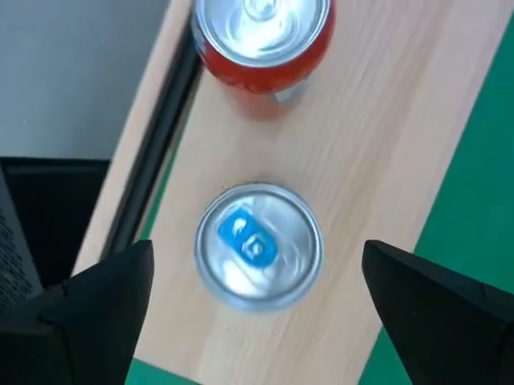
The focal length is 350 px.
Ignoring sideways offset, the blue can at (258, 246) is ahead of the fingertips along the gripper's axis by 3.6 cm.
